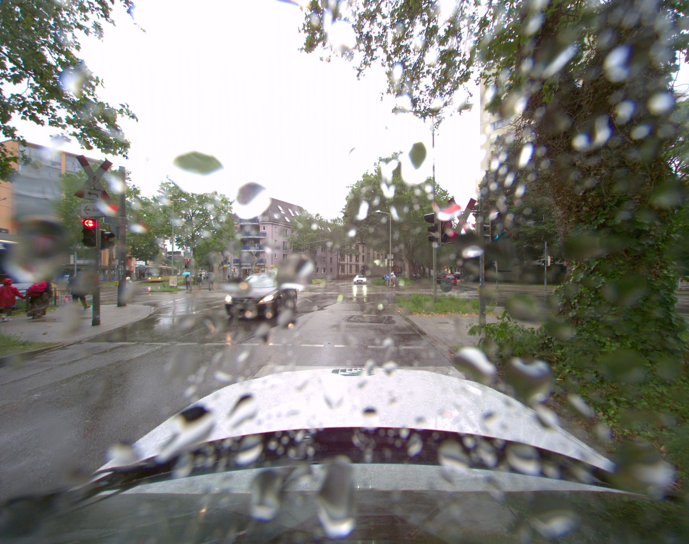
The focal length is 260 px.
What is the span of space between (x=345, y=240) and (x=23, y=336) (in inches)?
2356

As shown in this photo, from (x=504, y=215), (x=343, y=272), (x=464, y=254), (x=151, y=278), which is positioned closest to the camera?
(x=504, y=215)

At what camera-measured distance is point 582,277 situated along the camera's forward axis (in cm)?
3743

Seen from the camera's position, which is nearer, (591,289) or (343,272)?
(591,289)

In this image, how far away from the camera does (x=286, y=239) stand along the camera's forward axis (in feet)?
187

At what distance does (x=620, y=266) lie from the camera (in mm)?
33619

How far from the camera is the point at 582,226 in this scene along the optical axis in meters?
25.7

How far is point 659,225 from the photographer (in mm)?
22389

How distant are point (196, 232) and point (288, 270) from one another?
23304 millimetres

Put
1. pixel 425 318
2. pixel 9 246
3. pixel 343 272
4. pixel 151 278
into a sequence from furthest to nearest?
pixel 343 272 → pixel 151 278 → pixel 9 246 → pixel 425 318

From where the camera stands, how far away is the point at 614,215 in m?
26.7

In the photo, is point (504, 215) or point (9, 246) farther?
point (9, 246)

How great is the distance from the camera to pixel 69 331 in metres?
6.99

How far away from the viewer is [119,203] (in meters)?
7.99

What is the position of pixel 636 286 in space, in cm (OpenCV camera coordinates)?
(2467, 138, 2216)

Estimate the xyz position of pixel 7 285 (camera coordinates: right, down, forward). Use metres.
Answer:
(-11.60, 0.52, 8.74)

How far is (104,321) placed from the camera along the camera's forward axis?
330 inches

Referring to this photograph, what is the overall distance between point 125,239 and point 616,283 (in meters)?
33.9

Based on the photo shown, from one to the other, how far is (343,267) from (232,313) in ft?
224

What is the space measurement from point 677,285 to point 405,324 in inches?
1197

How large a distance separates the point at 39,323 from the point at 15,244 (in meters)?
5.26

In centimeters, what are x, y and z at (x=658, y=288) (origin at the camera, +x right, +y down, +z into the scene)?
(2563, 147, 2135)
